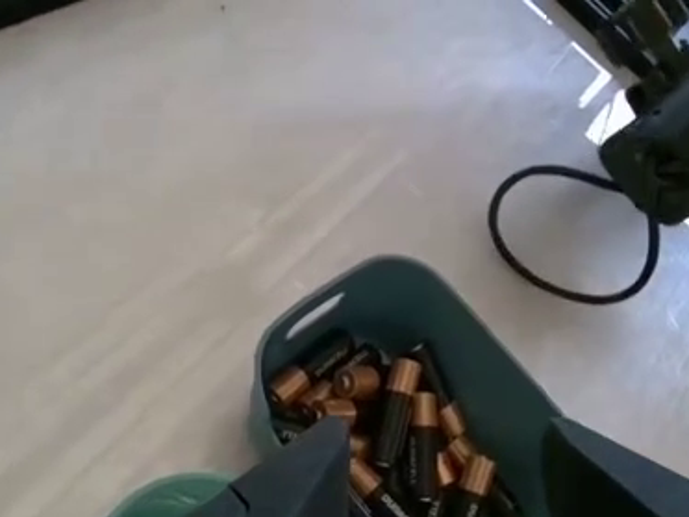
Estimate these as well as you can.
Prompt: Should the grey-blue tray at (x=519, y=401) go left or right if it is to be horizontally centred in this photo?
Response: Left

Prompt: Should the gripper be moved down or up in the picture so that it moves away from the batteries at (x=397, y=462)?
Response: Up

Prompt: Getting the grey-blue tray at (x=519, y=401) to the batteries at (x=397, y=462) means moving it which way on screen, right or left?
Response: Left

